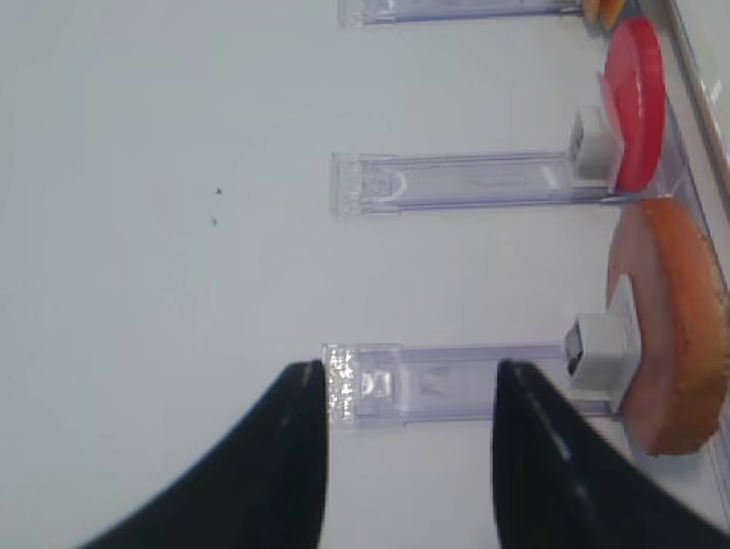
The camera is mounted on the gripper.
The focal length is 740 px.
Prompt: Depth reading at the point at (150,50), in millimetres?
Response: Approximately 487 millimetres.

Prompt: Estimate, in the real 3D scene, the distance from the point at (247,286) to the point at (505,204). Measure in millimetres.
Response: Approximately 141 millimetres.

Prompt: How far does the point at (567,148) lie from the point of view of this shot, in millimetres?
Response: Approximately 391 millimetres.

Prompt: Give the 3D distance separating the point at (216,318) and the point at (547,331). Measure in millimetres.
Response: Approximately 162 millimetres.

